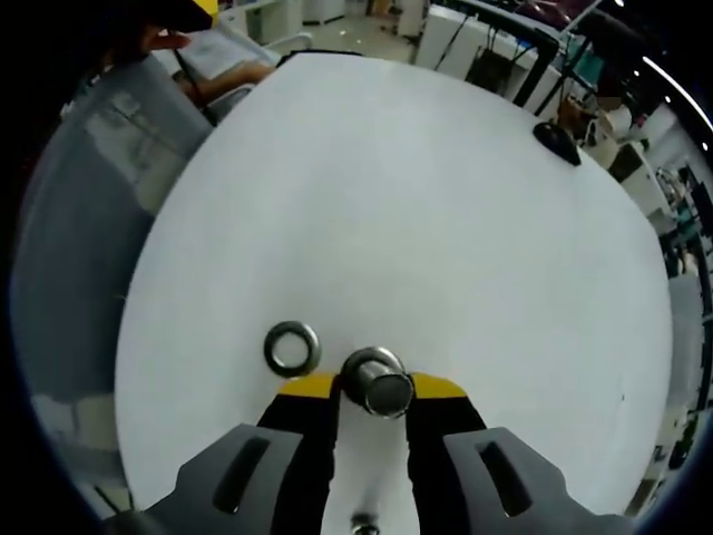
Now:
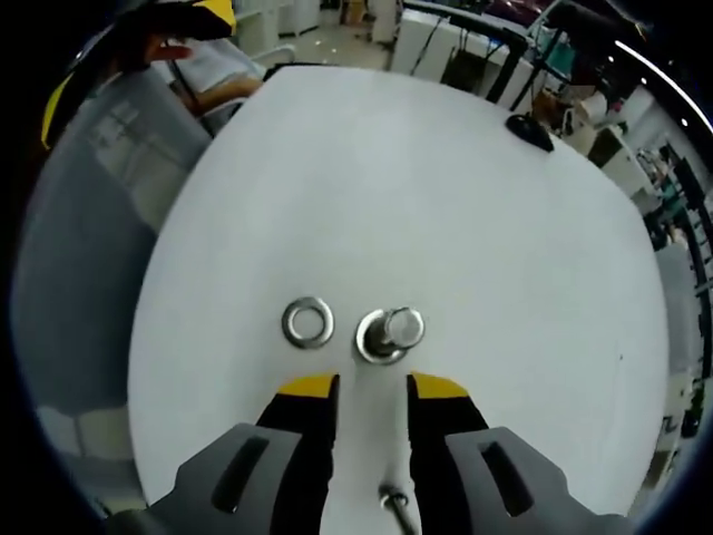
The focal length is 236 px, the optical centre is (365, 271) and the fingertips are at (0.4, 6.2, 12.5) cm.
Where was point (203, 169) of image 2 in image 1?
[202, 160]
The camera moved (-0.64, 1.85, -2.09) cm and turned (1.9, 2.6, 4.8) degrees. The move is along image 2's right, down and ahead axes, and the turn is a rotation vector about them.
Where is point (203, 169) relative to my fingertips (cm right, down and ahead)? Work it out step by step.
Same point in image 1: (202, 160)
Lens distortion: too large to triangulate
Depth ≈ 19.3 cm
Right of the camera ≈ -17.6 cm
Down from the camera ≈ -11.0 cm
From the fingertips = (right, down, depth) - fingertips = (-17.6, -11.0, 19.3) - (0.4, 6.2, 12.5) = (-18.0, -17.2, 6.8) cm
Between the fingers? no
